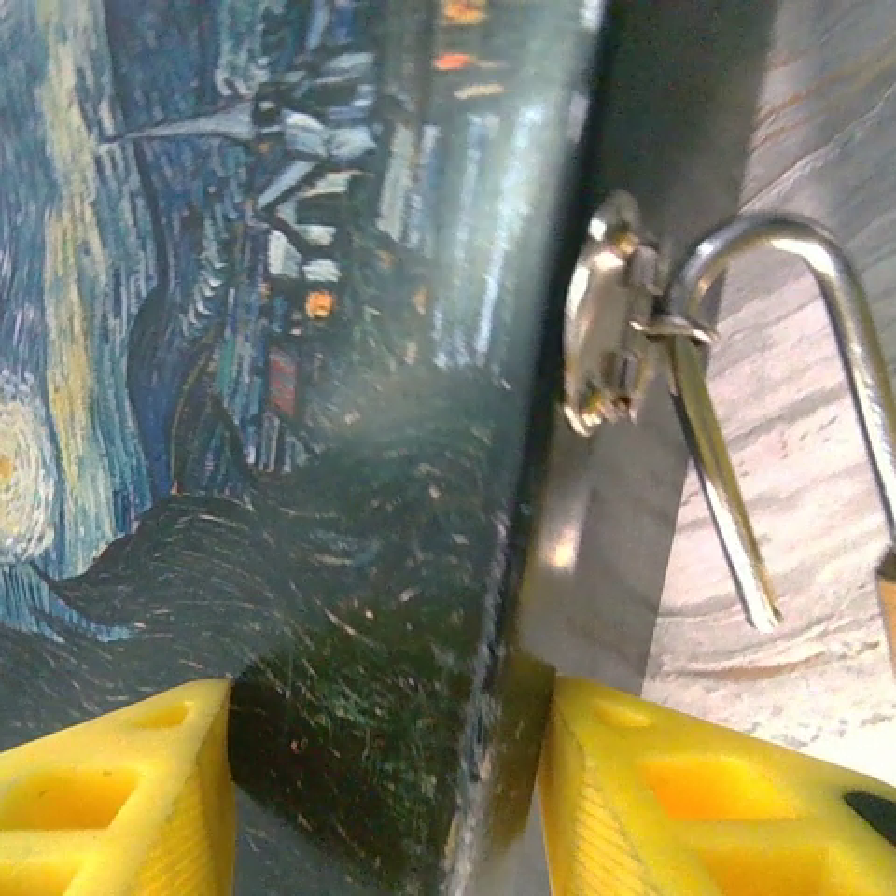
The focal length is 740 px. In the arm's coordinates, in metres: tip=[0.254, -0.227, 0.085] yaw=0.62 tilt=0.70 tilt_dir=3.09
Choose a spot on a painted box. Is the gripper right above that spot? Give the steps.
Painted box: pixel (148, 374)
Spot straight below the gripper: (389, 724)
Error right in the image ≈ -0.028 m
Error up in the image ≈ 0.045 m
Image right, in the arm's axes = (cos(yaw), sin(yaw)) = (cos(0.62), sin(0.62)) = (0.814, 0.581)
Image up, in the arm's axes = (-sin(yaw), cos(yaw)) = (-0.581, 0.814)
Move = error right × image right + error up × image up = -0.028 × (0.814, 0.581) + 0.045 × (-0.581, 0.814) = (-0.049, 0.020) m
Target = tip + move = (0.254, -0.227) + (-0.049, 0.020) = (0.205, -0.207) m
Distance to move = √((-0.049)² + 0.020²) = 0.053 m
Lined up (within 0.02 m)? 0.053 ≥ 0.02, so no
